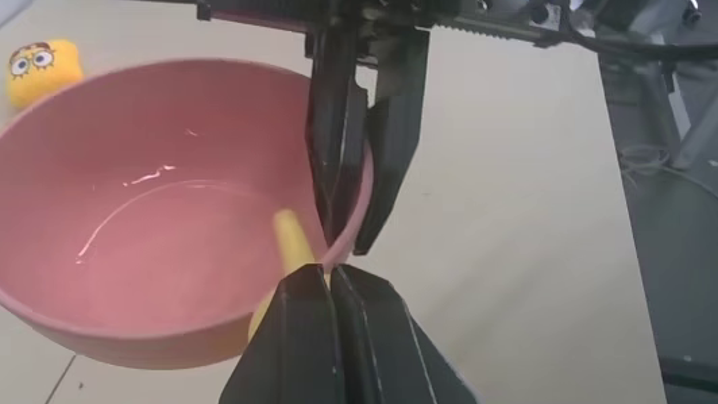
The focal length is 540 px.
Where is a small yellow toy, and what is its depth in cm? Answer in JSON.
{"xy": [43, 66], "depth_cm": 52.1}
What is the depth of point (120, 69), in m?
0.190
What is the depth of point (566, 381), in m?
0.326
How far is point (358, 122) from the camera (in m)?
0.156
